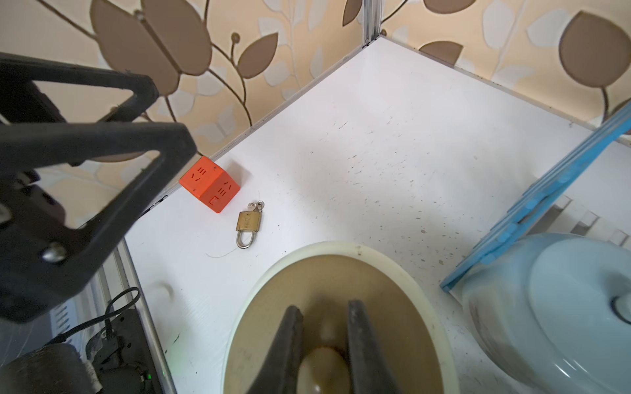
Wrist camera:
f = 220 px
Of the cream canister at (341, 248) and the table at (375, 136), nearest the camera position is the cream canister.
The distance between the lens and the padlock at (248, 222) is 369 millimeters.
From the lens, the orange cube at (209, 184) is about 358 millimeters away.
